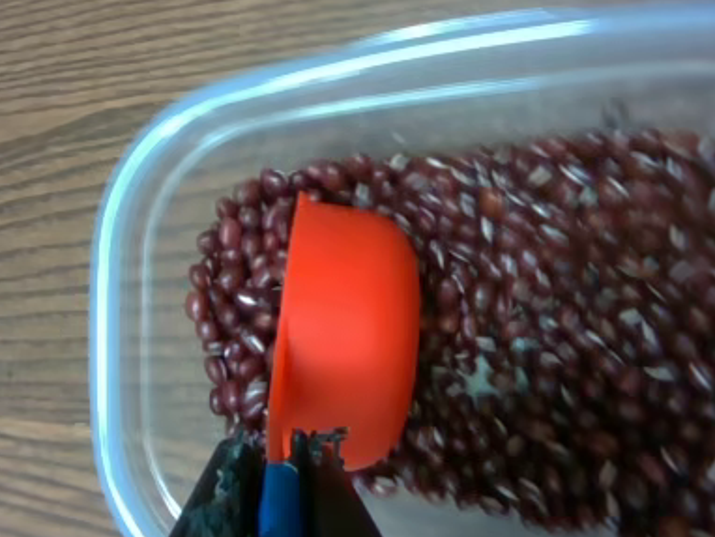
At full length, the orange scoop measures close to 4.9 cm.
